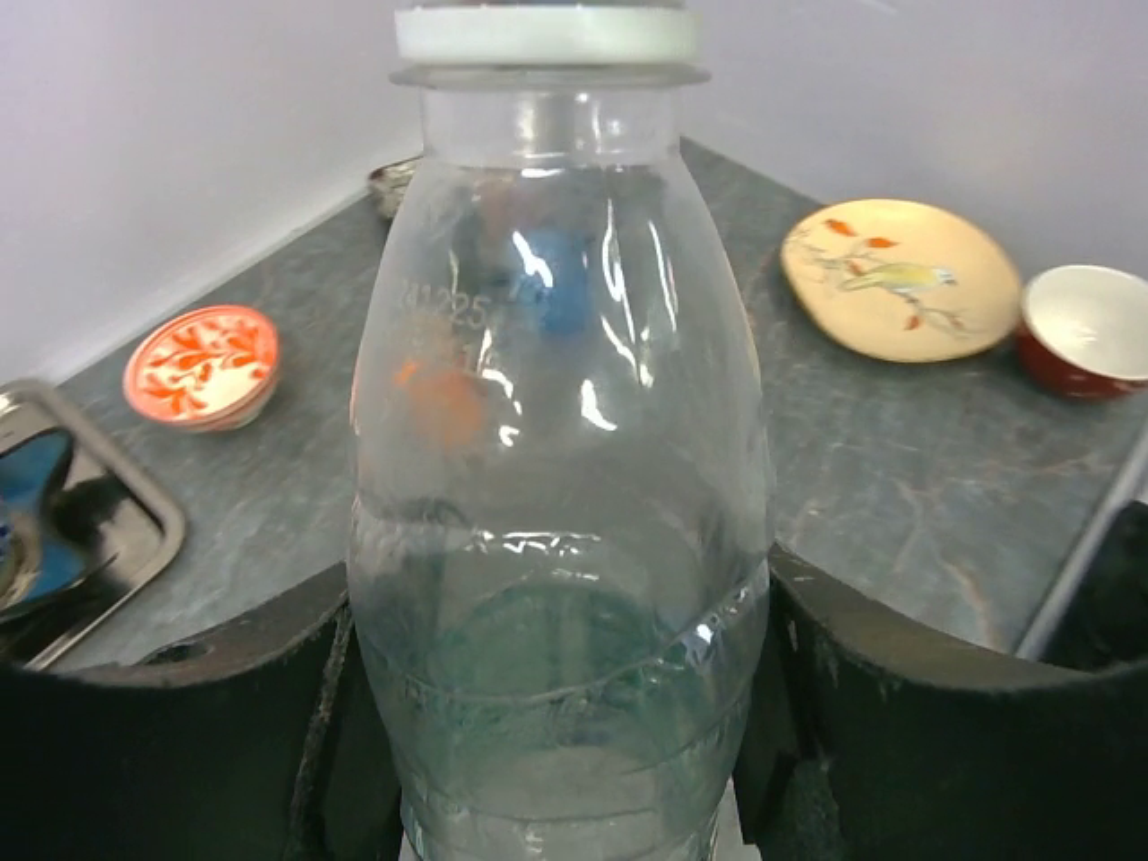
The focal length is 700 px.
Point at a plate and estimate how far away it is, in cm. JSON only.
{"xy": [899, 278], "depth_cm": 63.0}
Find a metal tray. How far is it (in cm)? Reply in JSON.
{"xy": [137, 530], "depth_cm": 51.9}
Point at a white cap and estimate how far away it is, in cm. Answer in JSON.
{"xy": [440, 31], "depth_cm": 7.0}
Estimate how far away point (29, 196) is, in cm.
54.2
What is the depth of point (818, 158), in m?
0.729
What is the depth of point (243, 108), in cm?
62.6
